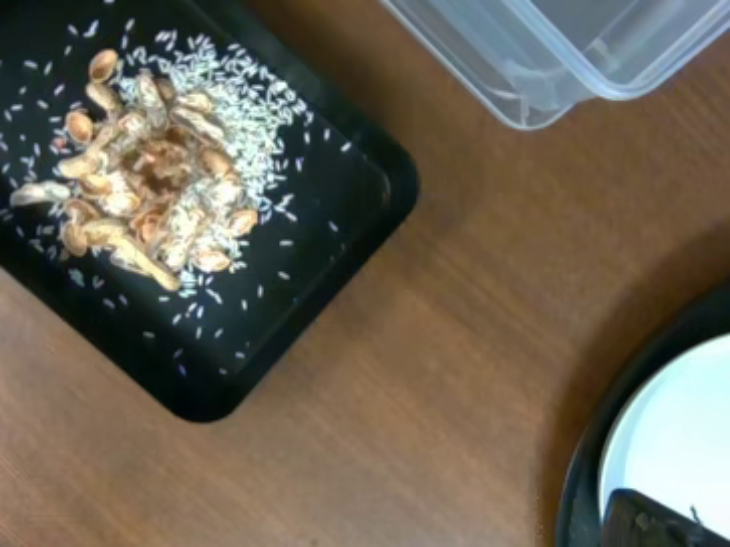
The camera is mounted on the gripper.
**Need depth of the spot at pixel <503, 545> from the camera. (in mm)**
Depth: 405 mm.

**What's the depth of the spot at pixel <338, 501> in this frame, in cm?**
About 39.3 cm from the camera.

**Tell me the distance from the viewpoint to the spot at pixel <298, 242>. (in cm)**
About 38.0 cm.

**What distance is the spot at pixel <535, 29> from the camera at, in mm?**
That's 288 mm.

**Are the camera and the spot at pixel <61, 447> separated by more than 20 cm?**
yep

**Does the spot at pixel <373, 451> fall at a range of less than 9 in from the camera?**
nope

